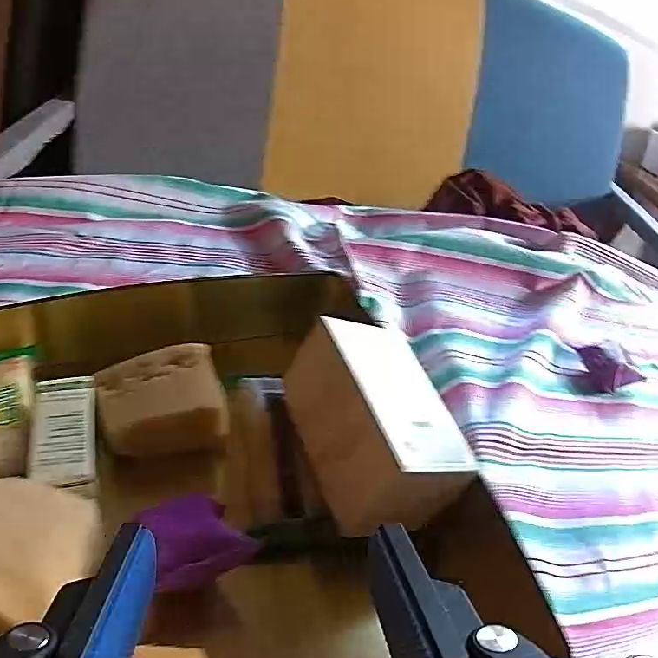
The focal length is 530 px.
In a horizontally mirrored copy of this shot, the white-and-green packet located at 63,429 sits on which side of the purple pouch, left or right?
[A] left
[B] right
B

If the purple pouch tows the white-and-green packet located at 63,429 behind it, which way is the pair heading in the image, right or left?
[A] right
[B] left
A

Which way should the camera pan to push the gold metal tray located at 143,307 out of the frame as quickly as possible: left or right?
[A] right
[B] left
A

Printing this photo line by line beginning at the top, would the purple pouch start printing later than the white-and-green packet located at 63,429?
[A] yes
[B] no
A

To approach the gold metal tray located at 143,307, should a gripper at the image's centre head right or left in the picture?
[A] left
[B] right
A

